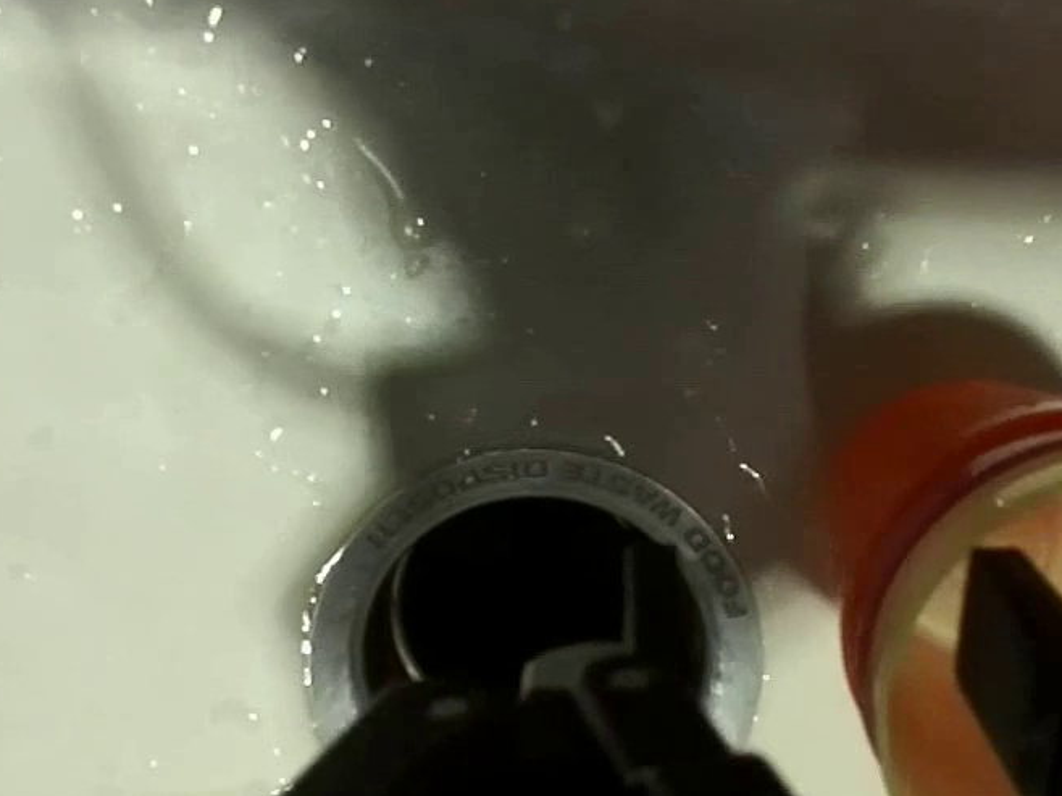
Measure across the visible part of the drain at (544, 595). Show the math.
Physical size ~ 10.6 cm
Opposite edges: (318, 594), (751, 596)
Apparent size = sqrt((751 - 318)**2 + (596 - 594)**2) = 433 px
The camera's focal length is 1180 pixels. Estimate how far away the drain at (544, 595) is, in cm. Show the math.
Distance = focal length * physical size / apparent size = 1180 * 10.6 / 433 = 28.9 cm
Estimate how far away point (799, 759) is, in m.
0.306
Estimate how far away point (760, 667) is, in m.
0.299
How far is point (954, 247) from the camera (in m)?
0.273
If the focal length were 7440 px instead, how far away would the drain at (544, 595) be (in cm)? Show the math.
Distance = focal length * physical size / apparent size = 7440 * 10.6 / 433 = 182.1 cm
